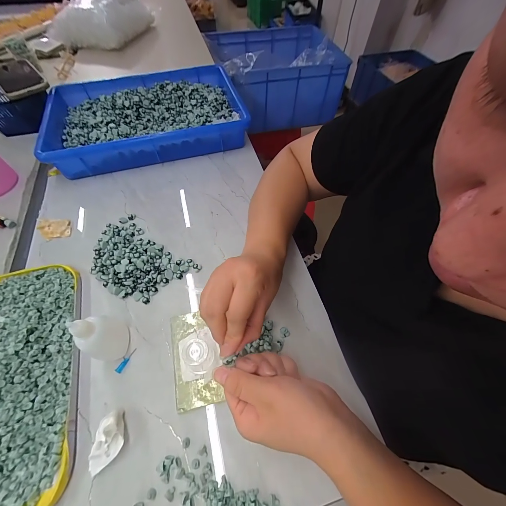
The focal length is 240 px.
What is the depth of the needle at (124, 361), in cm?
28.1
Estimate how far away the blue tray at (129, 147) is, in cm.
48.8
